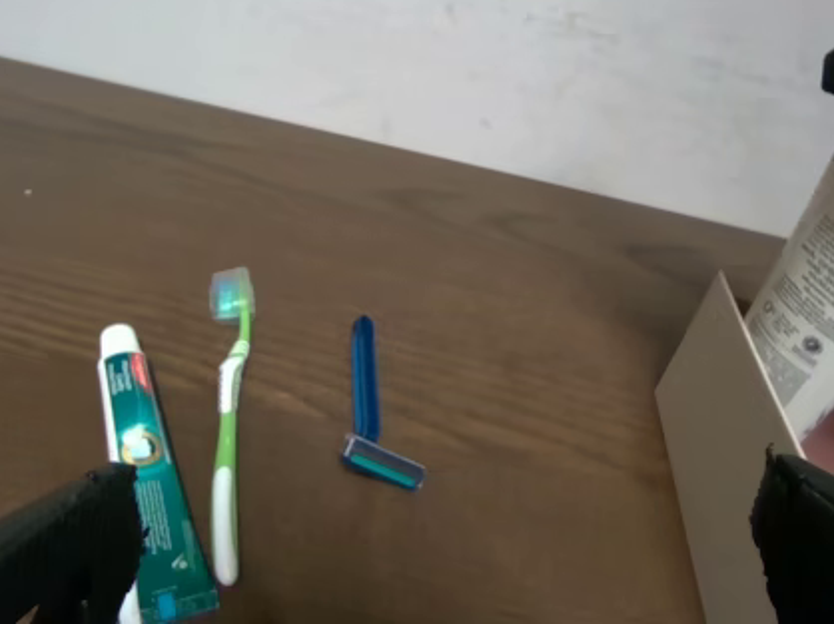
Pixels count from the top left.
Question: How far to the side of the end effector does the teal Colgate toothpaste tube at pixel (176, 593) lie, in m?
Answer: left 0.093 m

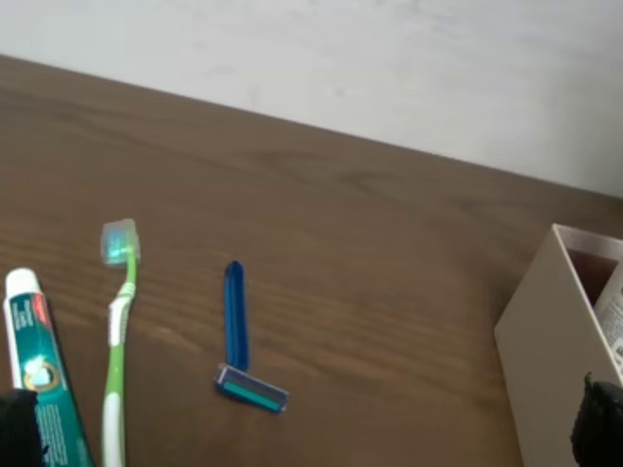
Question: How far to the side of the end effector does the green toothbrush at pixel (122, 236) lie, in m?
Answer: left 0.116 m

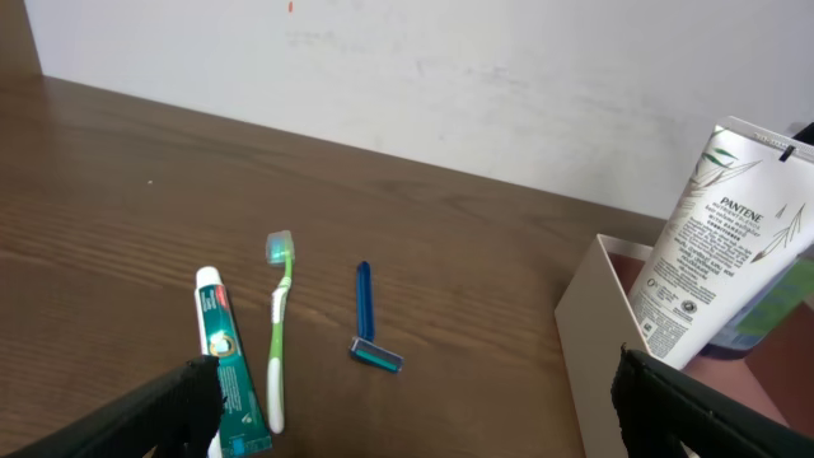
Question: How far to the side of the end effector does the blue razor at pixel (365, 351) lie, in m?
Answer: left 0.032 m

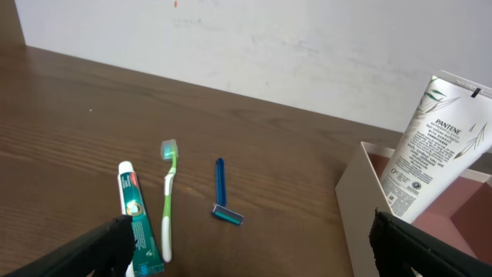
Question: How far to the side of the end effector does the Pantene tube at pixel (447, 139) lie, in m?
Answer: right 0.184 m

